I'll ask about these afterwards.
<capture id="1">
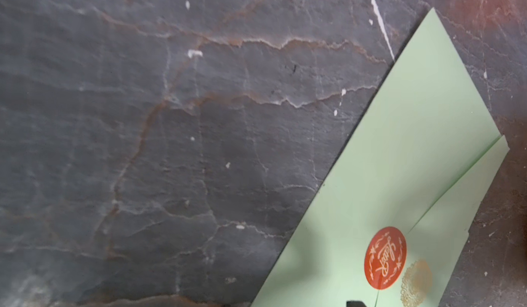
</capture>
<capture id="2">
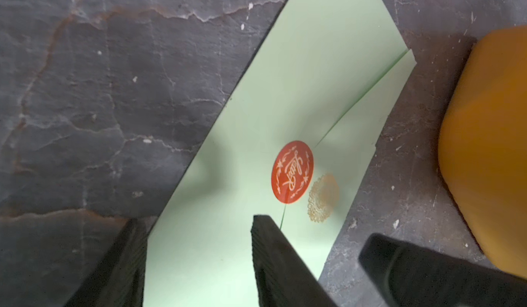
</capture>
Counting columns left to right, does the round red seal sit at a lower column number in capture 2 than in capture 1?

yes

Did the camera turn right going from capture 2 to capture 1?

no

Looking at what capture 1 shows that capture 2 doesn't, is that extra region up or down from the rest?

up

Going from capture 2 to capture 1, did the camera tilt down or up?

up

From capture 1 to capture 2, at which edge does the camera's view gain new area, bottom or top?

bottom

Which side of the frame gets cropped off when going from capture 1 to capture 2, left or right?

left

